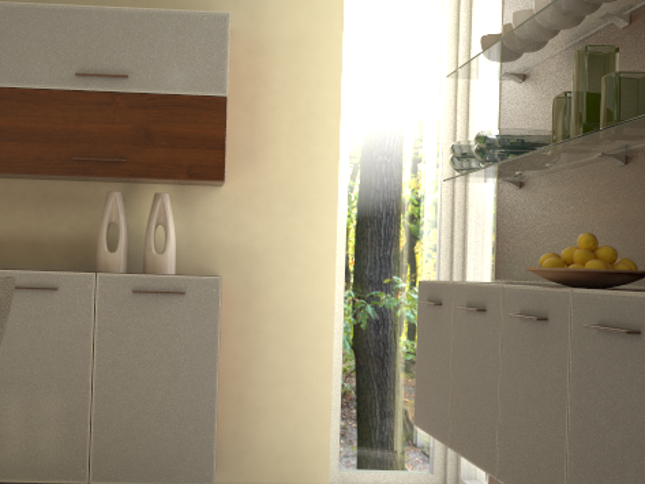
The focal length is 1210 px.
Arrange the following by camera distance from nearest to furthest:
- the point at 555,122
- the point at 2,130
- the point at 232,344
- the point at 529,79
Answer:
the point at 555,122, the point at 529,79, the point at 2,130, the point at 232,344

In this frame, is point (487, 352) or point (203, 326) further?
point (203, 326)

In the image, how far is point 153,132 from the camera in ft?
18.1

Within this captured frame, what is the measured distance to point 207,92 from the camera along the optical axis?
18.3ft

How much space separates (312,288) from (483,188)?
953 millimetres

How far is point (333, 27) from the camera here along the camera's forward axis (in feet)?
19.7

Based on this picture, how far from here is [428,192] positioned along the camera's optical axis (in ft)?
20.2

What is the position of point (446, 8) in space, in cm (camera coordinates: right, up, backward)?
(63, 118, -618)

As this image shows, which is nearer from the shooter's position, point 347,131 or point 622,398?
point 622,398

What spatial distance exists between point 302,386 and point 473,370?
2189 millimetres

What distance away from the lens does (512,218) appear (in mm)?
4740

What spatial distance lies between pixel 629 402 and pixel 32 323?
3501mm

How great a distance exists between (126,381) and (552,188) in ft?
7.42

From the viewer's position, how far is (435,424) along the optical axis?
4367 millimetres

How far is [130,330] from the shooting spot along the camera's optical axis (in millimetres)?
5505

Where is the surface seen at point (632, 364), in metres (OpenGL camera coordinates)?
(0.64, -0.25, -2.54)

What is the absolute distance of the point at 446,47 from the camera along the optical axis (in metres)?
6.16

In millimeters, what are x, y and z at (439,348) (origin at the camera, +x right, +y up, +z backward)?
(417, -380, -4347)

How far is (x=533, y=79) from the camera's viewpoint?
4516mm

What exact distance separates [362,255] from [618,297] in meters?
3.50

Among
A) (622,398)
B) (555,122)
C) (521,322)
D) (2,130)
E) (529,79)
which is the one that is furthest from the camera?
(2,130)

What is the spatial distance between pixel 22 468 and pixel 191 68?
1.99 meters

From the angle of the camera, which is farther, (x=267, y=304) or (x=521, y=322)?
(x=267, y=304)
